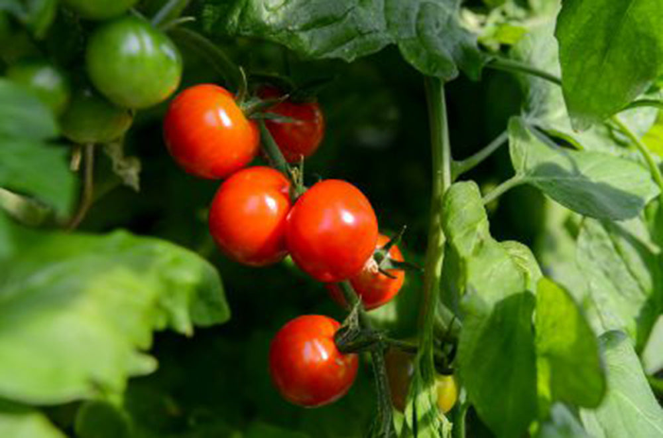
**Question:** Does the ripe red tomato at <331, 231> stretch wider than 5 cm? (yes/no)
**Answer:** No.

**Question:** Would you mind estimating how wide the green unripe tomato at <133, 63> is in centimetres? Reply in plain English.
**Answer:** Roughly 2.8 cm.

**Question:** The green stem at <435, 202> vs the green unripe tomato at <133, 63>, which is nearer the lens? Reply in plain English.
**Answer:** That would be the green unripe tomato.

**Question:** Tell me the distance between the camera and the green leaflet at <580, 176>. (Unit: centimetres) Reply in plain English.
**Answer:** Roughly 50.2 cm from the viewpoint.

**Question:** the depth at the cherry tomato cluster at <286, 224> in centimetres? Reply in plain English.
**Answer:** Its depth is about 45.4 cm.

